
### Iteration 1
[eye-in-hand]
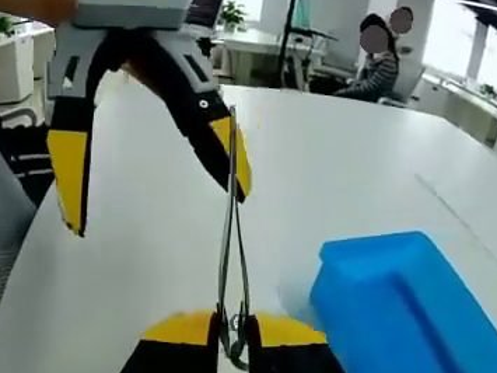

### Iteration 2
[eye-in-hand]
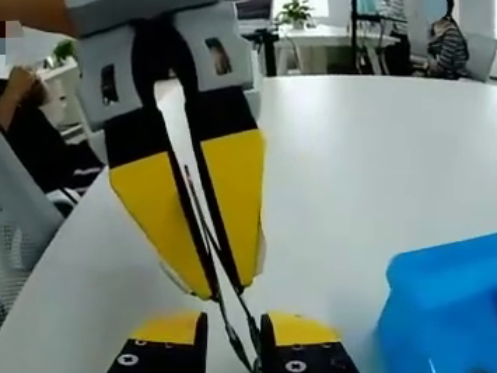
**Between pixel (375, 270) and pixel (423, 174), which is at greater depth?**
pixel (423, 174)

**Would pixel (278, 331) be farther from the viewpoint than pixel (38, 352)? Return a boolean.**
false

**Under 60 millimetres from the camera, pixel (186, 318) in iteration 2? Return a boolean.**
false

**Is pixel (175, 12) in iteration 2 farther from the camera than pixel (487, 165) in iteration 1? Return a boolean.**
false

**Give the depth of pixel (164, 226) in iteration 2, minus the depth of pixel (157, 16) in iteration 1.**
-81 millimetres

